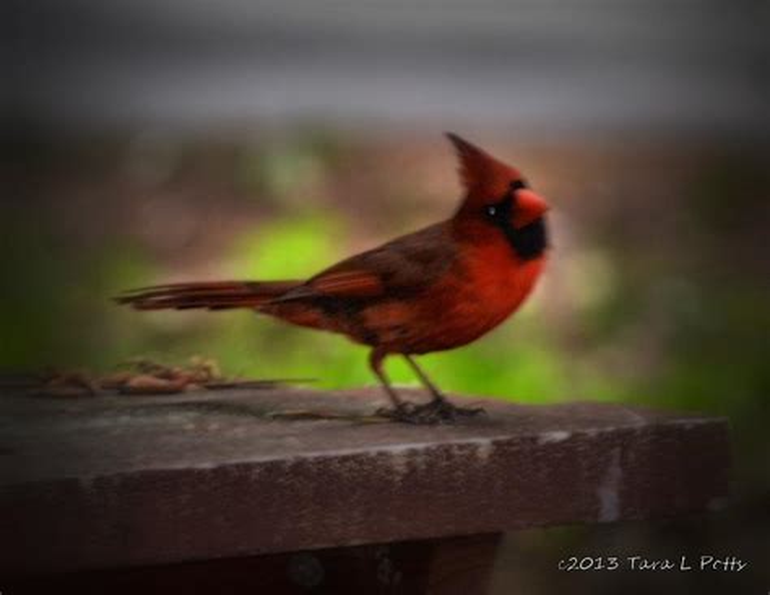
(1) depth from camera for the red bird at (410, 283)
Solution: 4.3 ft
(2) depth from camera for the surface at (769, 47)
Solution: 5.2 ft
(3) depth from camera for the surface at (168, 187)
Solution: 5.5 ft
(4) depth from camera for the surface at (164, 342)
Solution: 5.0 ft
